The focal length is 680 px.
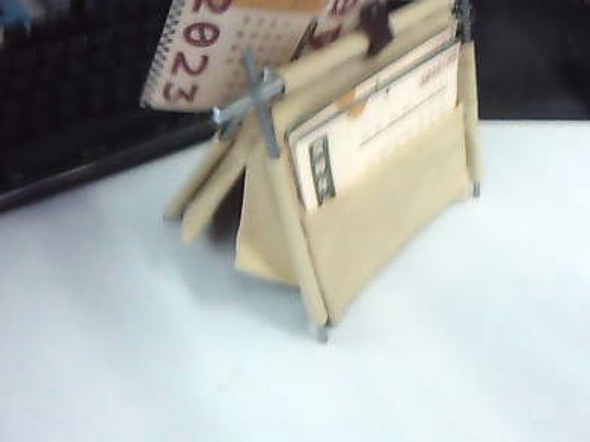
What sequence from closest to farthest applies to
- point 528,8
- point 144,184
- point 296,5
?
point 296,5, point 144,184, point 528,8

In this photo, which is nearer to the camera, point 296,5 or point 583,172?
point 296,5

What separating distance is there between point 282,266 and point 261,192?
0.161 feet

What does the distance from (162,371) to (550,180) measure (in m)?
0.343

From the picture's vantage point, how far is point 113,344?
39.2cm

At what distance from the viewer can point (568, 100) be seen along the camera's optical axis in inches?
24.57

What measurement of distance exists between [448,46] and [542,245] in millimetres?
167

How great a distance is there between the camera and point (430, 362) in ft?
1.340

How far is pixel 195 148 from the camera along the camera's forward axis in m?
0.511

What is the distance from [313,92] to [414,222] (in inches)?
6.03

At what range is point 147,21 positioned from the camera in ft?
1.758

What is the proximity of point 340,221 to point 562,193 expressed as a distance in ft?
0.789

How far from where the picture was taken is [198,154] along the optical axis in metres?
0.506

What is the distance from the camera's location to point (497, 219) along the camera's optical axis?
1.655ft

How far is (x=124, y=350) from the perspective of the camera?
0.389 m

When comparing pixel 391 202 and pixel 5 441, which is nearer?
pixel 5 441

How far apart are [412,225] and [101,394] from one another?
21.8 centimetres

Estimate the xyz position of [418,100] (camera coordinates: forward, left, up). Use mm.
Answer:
(418, -76, 75)

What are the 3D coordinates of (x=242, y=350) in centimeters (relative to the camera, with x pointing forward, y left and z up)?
(39.9, 3.0, -7.5)

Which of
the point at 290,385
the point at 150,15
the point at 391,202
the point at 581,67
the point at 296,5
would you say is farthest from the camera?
the point at 581,67

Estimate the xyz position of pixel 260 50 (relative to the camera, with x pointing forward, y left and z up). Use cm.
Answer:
(32.8, 1.6, 8.1)

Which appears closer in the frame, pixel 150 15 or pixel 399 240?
pixel 399 240

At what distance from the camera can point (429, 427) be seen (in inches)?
14.91
